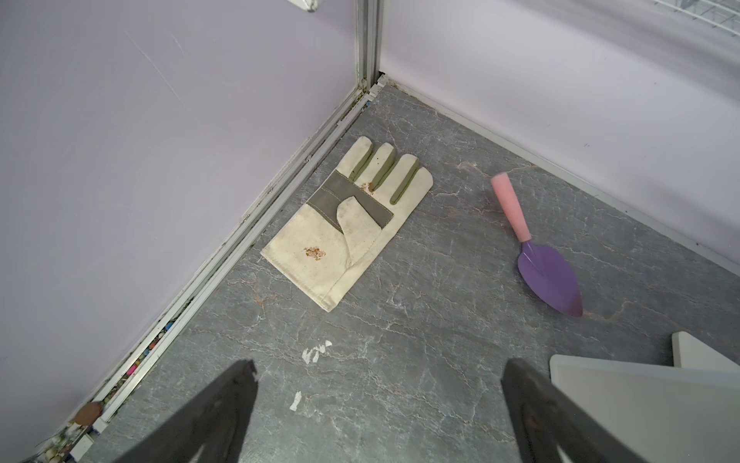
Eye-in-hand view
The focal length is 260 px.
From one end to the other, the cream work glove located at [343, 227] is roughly 253 mm.
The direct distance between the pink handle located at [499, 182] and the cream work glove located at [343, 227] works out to 243 mm.
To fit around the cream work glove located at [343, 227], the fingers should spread 131 mm.
